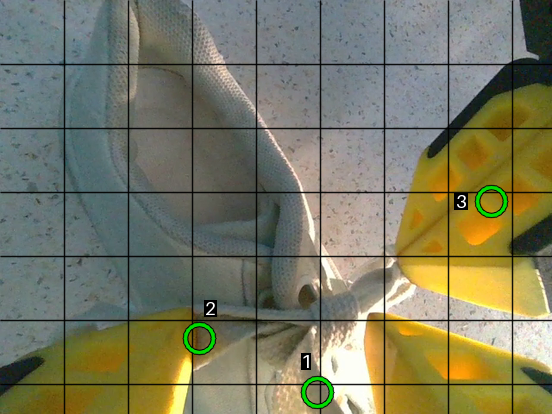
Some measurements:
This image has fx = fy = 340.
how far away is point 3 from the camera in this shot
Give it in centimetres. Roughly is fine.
Maybe 9 centimeters.
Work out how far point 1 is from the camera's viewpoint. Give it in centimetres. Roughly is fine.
Maybe 10 centimeters.
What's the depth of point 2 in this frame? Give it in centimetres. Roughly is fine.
It's about 10 centimeters away.
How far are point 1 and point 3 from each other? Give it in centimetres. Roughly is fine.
They're about 7 centimeters apart.
